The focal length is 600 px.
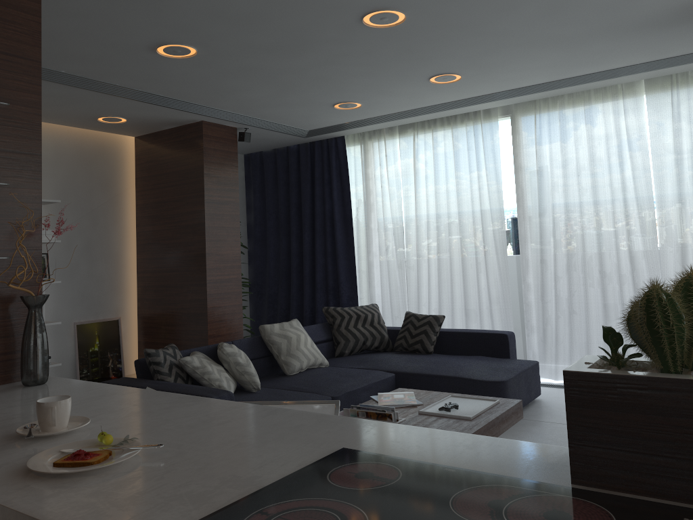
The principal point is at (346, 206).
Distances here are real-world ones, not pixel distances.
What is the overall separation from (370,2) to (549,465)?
261cm

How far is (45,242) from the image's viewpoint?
5.20m

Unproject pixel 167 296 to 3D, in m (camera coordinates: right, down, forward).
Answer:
(-1.75, 0.88, 5.86)

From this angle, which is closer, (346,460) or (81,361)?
(346,460)

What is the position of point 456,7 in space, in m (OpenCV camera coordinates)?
(0.61, -1.11, 3.34)

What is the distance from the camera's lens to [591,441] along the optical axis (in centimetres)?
108

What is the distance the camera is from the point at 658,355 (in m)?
1.05

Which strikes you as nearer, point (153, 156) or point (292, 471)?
point (292, 471)

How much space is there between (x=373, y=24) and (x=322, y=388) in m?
2.41

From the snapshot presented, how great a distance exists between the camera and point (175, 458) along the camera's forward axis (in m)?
1.34

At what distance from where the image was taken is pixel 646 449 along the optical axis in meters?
1.03

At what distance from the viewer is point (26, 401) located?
1996 millimetres

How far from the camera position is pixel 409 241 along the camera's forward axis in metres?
6.28

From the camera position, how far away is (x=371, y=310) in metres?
5.62

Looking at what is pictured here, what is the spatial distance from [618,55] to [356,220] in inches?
129

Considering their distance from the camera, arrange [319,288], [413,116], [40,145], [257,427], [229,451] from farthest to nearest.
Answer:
1. [319,288]
2. [413,116]
3. [40,145]
4. [257,427]
5. [229,451]

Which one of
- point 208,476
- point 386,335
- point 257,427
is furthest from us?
point 386,335

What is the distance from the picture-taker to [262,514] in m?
1.01

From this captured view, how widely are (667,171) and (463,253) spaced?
1933mm

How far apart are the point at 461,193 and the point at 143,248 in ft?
10.8

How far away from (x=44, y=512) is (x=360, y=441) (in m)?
0.66

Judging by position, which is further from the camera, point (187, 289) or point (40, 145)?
point (187, 289)

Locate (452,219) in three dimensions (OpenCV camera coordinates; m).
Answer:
(1.07, 0.13, 6.03)
